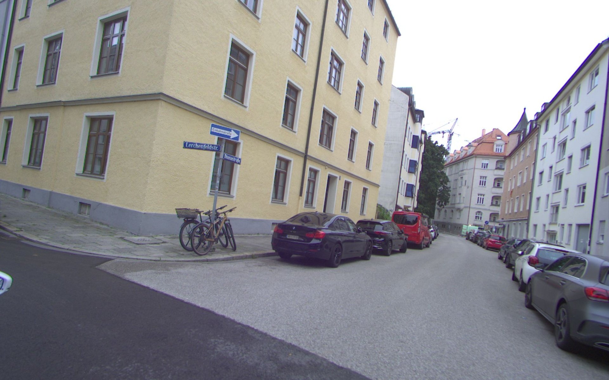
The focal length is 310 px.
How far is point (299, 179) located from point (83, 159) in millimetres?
8760

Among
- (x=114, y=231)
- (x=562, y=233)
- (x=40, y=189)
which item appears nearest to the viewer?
(x=114, y=231)

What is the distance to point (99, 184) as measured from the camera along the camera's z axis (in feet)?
33.2

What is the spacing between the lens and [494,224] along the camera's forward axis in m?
66.7

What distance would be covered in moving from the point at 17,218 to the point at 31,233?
7.45 feet

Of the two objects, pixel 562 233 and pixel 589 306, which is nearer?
pixel 589 306

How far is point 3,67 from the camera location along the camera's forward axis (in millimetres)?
15243

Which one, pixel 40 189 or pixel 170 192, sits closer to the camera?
pixel 170 192

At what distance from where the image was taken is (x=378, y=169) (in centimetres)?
2598

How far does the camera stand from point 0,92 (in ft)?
49.9

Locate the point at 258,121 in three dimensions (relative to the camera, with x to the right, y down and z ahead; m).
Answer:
(-1.89, -2.96, 12.50)

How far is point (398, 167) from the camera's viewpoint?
1414 inches

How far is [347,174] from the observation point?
67.5ft

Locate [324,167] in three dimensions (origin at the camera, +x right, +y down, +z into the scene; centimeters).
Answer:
(106, -169, 1764)

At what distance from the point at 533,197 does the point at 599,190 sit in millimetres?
16560

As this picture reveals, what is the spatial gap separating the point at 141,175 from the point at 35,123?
8288mm

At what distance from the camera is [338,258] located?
28.4 ft

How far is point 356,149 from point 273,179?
9514 millimetres

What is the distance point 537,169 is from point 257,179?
35.5 metres

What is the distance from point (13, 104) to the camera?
47.4 feet

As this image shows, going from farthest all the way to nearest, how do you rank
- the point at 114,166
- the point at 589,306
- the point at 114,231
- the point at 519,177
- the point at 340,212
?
the point at 519,177
the point at 340,212
the point at 114,166
the point at 114,231
the point at 589,306

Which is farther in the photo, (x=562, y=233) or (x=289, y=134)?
(x=562, y=233)

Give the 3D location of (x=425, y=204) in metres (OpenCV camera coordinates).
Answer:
(30.02, 1.32, 78.79)
